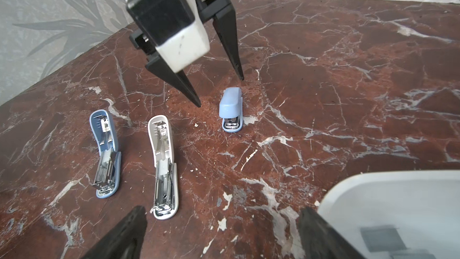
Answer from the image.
- teleop check: sideways distance from claw to the blue stapler near x=106, y=183?
A: right: 13.7cm
B: left: 13.7cm
- B
- please estimate depth for the blue stapler near x=106, y=183
A: 21.7cm
B: 34.0cm
C: 53.4cm
- A
